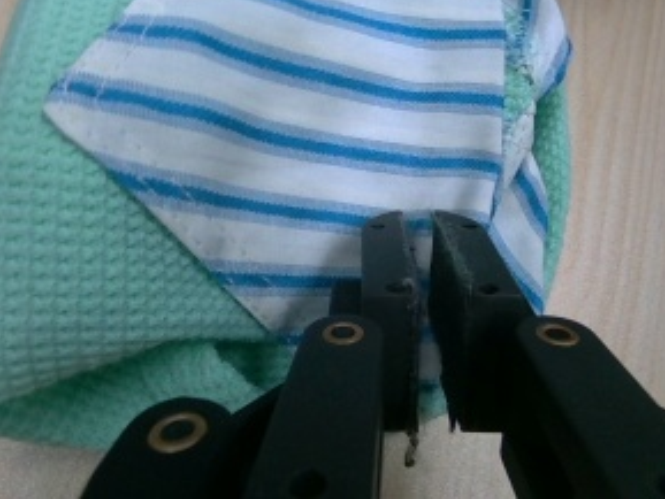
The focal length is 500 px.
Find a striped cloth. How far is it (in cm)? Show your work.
Location: (281, 100)
Endpoints: (81, 144), (530, 144)
Size in the image = 530 - 81 = 449 px
Real size ≈ 8.8 cm
Distance = focal length · real size / size in the image = 500 · 8.8 / 449 = 9.8 cm
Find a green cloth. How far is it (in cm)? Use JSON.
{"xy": [72, 323], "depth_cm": 7.9}
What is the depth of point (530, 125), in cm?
10.9
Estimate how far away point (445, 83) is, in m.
0.108
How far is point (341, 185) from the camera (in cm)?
9.9
